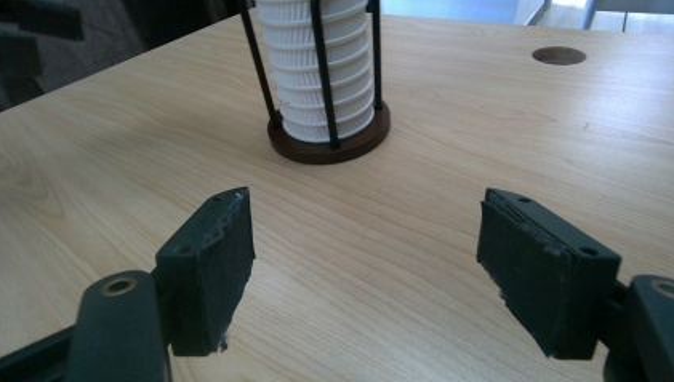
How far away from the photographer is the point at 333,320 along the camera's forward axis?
0.177m

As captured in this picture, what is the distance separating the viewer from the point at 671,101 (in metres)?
0.277

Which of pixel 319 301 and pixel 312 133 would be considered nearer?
pixel 319 301

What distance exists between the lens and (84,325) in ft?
0.177

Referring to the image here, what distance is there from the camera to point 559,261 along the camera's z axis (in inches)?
2.66

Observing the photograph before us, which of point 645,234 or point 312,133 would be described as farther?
point 312,133

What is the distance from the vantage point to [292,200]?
9.73 inches

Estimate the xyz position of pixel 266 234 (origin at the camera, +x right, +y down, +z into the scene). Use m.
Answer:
(-0.046, 0.028, 0.226)

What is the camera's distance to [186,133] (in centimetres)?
33.8

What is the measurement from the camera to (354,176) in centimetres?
25.7

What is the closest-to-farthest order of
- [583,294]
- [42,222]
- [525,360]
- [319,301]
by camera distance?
[583,294] → [525,360] → [319,301] → [42,222]

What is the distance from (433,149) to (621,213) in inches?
4.84

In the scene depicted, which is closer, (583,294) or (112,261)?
(583,294)

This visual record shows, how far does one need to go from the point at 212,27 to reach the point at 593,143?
23.04 inches

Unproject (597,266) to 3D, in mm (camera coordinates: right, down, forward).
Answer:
(49, 14, 65)

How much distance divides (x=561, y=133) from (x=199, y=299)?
0.287 meters

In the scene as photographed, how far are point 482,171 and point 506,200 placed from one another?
167 mm

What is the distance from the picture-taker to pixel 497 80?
33.9cm

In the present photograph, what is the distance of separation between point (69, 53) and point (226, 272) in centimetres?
133.7

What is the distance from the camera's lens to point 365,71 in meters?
0.253

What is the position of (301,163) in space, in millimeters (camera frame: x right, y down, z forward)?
(-28, -22, 277)

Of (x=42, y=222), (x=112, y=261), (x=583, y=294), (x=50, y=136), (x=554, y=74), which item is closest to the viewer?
(x=583, y=294)

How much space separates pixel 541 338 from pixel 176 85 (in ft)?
1.517
